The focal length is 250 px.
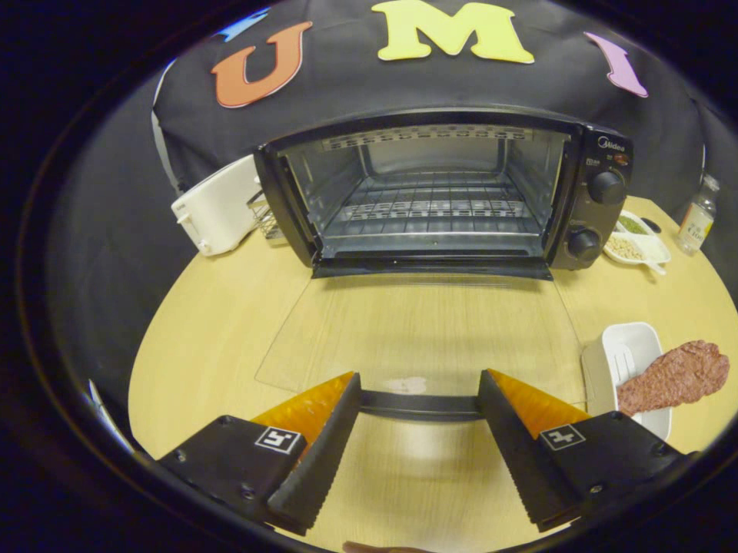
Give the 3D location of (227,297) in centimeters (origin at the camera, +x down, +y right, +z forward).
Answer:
(3.6, -22.9, 34.7)

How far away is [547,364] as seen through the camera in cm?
16.6

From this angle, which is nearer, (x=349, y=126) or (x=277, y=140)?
(x=349, y=126)

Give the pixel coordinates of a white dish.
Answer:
(624,357)

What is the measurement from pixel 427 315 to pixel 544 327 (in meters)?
0.121

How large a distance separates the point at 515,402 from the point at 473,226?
23.9 centimetres

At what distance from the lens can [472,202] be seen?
12.22 inches

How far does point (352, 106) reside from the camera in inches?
16.93

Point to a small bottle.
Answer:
(697,215)

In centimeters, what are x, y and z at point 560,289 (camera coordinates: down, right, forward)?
(1.6, 21.2, 21.6)

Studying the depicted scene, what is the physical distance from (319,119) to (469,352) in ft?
2.003

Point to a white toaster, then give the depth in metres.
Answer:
[217,210], 0.399 metres

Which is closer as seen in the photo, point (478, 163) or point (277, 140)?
point (277, 140)

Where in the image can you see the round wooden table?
[206, 339]

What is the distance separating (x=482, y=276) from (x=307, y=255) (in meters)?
0.202

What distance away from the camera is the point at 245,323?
29.5cm

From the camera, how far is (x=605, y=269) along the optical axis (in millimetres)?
214

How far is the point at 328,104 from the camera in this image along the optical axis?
0.431 m

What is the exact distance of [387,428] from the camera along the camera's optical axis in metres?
0.166

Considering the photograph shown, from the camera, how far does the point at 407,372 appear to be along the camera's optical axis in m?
0.202

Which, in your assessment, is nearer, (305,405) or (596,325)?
(305,405)
